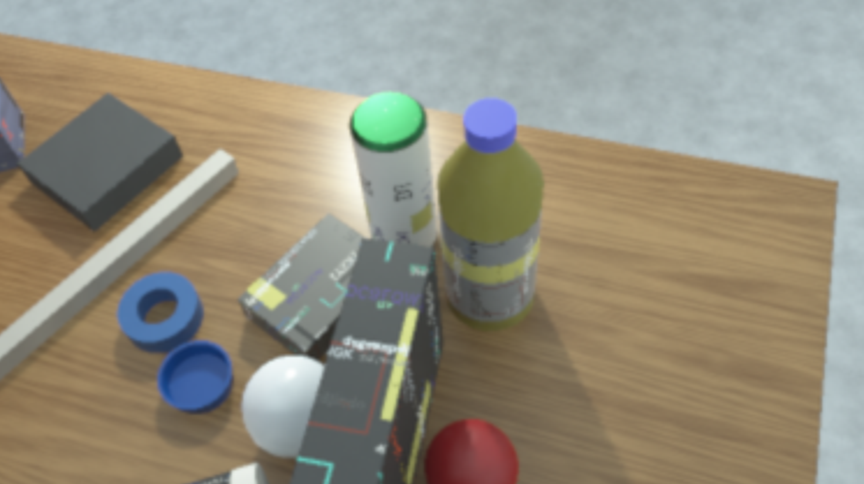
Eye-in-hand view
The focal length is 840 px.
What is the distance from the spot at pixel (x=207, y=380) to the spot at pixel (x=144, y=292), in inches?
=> 3.5 inches
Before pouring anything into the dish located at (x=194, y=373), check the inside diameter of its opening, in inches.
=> 1.9 inches
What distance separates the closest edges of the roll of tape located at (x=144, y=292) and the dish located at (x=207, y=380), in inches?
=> 0.4 inches
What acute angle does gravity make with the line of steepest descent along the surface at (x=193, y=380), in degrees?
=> 90 degrees
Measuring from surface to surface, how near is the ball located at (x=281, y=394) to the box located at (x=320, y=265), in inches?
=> 0.5 inches
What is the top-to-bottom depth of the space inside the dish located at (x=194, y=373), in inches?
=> 0.5 inches
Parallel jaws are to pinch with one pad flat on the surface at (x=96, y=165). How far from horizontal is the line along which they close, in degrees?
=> 90 degrees
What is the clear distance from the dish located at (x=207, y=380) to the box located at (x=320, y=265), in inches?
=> 1.3 inches
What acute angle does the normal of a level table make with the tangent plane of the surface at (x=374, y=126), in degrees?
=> 89 degrees
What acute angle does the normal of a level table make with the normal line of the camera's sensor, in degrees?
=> 35 degrees
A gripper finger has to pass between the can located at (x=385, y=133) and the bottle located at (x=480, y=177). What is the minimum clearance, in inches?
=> 1.1 inches
